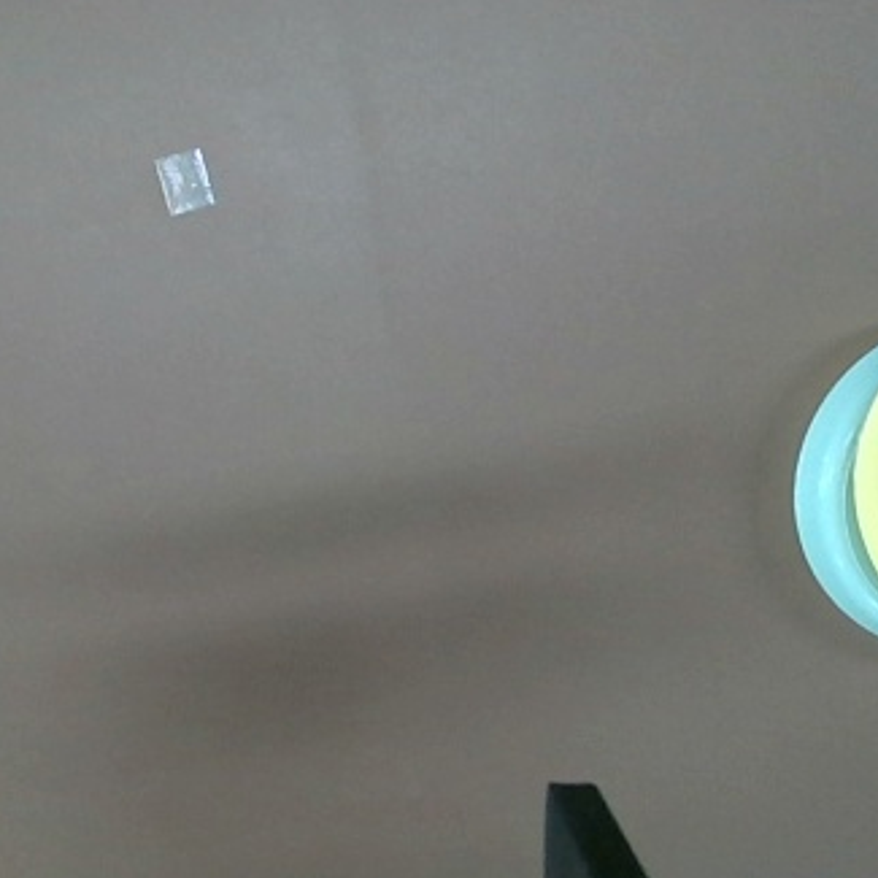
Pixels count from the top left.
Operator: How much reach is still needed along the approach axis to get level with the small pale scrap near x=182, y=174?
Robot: 38.1 cm in the pointing direction.
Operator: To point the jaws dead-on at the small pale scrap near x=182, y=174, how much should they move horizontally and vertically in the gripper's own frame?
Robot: Shift 5.1 cm to the left and 15.1 cm up.
